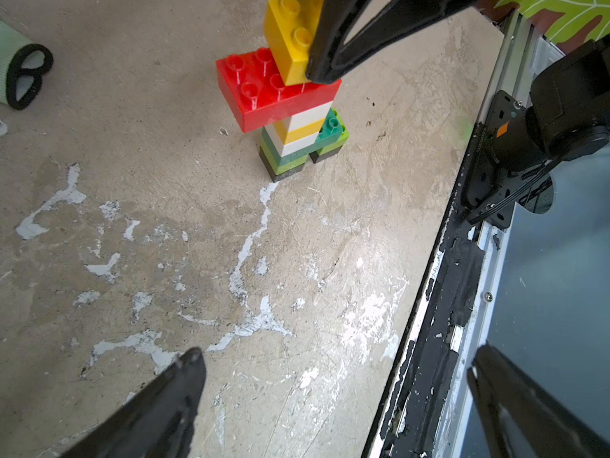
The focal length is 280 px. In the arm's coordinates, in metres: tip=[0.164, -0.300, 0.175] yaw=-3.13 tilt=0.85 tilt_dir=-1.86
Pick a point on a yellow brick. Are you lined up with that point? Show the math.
Yellow brick: pixel (291, 13)
Going straight down, the gripper lands at: (284, 328)
Error right in the image ~ -0.025 m, after correcting for the viewing angle (in raw pixels, the point is right of the landing spot)
Error up in the image ~ 0.138 m
Image right, in the arm's axes = (cos(yaw), sin(yaw)) = (cos(-3.13), sin(-3.13)) = (-1.000, -0.012)
Image up, in the arm's axes = (-sin(yaw), cos(yaw)) = (0.012, -1.000)
Move = error right * image right + error up * image up = -0.025 * (-1.000, -0.012) + 0.138 * (0.012, -1.000) = (0.027, -0.138) m
Goal = tip + move = (0.164, -0.300) + (0.027, -0.138) = (0.191, -0.438) m
Distance to move = sqrt(0.027**2 + (-0.138)**2) = 0.141 m
Lined up (within 0.02 m)? 0.141 >= 0.02, so no
